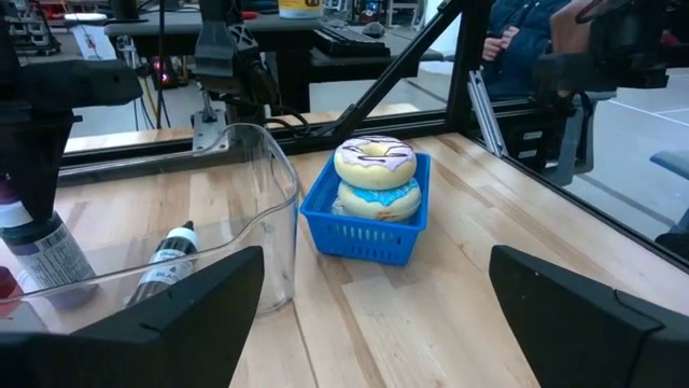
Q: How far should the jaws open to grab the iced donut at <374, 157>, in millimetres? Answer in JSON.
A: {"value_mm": 78}
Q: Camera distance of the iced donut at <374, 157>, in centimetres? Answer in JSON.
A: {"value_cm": 33.0}
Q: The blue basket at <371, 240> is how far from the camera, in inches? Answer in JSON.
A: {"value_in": 12.5}
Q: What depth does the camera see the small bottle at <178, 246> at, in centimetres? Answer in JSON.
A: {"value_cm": 30.1}
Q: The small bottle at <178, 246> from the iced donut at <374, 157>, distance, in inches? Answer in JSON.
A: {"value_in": 7.5}
